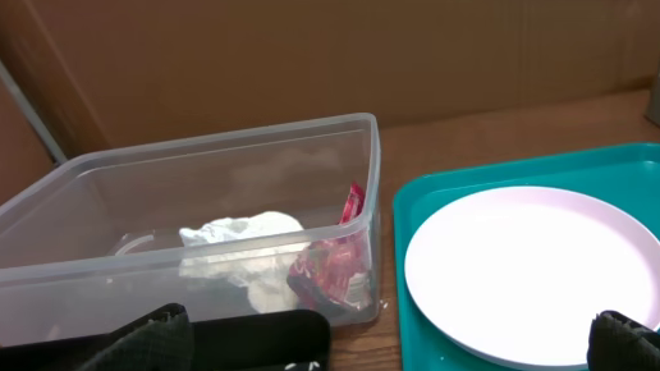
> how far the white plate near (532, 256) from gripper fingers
263mm.
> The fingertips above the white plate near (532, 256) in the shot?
No.
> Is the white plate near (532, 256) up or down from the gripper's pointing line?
Down.
